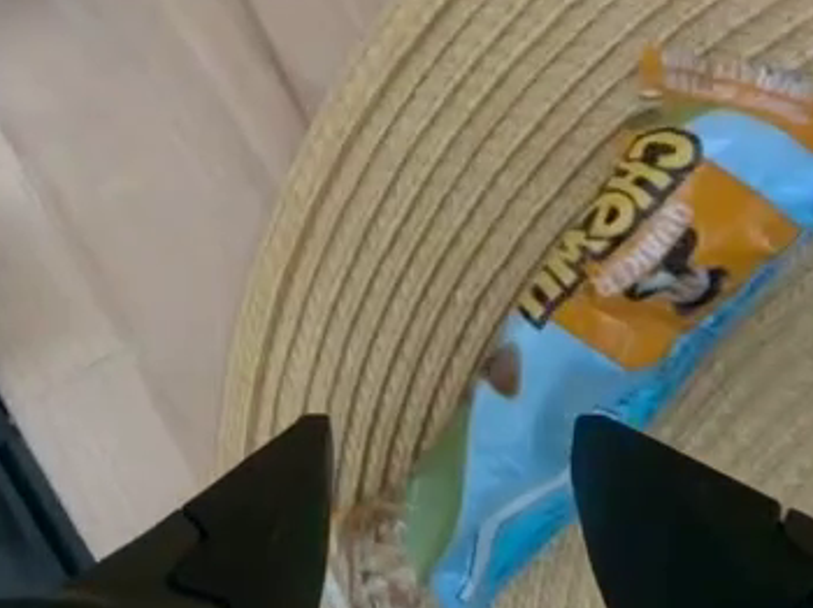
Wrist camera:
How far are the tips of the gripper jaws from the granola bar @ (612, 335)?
0.030m
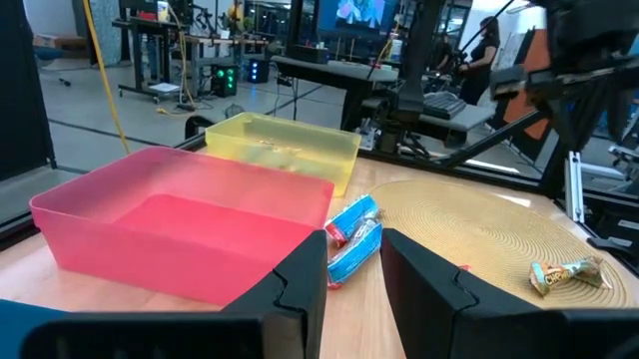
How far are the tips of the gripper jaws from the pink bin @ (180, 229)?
0.333m
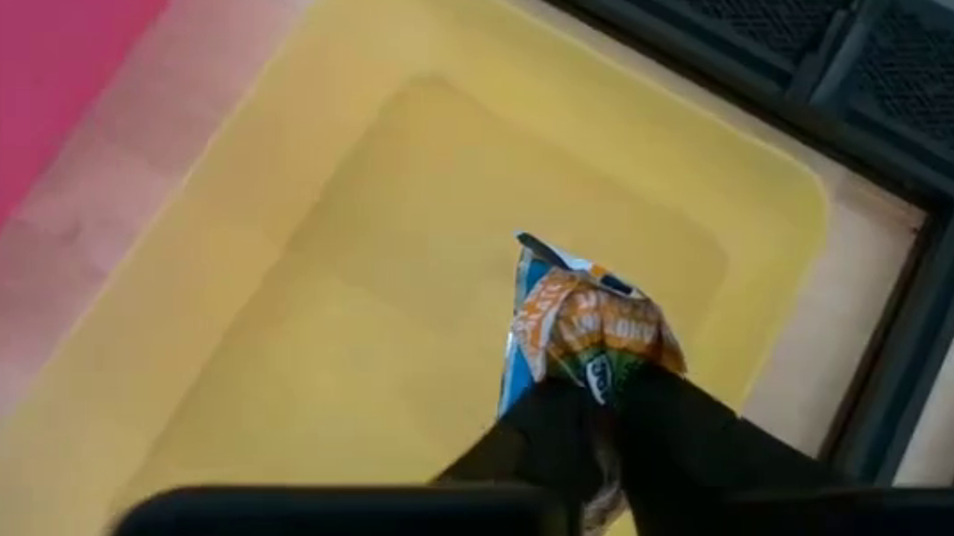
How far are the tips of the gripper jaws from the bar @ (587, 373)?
0.021m
